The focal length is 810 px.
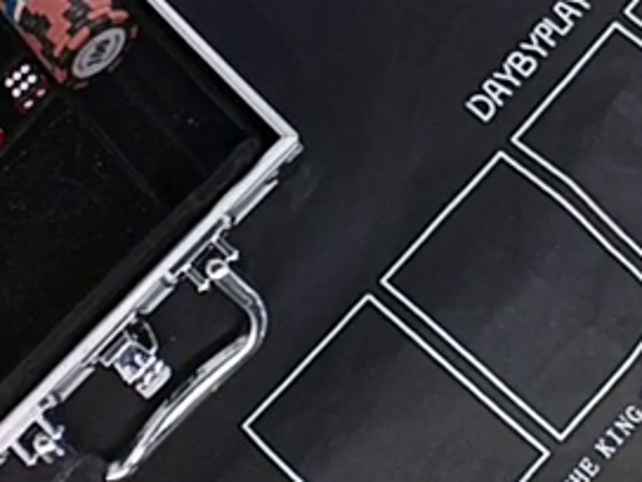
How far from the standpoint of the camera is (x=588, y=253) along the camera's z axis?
30.5 cm

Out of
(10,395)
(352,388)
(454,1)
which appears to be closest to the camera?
(10,395)

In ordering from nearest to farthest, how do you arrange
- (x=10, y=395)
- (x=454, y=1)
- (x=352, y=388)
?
(x=10, y=395)
(x=352, y=388)
(x=454, y=1)

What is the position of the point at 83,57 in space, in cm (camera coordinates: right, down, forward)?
(-9.4, -6.8, 30.0)

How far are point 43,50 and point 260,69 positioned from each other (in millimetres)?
89

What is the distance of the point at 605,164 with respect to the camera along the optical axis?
12.21 inches

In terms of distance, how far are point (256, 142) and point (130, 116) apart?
65 millimetres

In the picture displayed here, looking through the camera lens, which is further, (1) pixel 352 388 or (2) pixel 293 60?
(2) pixel 293 60

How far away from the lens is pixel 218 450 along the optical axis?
0.303 m

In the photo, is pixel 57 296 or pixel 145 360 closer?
pixel 145 360

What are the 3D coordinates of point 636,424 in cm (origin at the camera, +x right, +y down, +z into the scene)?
(12.0, 7.5, 29.4)

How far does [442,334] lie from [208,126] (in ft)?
0.393

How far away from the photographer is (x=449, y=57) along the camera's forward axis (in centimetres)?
32.1

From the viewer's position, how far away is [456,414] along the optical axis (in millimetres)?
299

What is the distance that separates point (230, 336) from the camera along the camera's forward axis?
0.308 meters

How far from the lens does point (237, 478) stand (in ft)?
0.987

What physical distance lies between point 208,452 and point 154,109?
136 mm

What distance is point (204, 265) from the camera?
0.291 m

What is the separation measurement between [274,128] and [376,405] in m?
0.110

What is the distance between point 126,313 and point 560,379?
16.3 centimetres

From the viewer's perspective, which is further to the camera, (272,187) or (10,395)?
(272,187)

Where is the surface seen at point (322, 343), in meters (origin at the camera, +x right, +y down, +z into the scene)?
(0.000, 0.039, 0.307)

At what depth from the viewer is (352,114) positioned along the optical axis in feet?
1.049
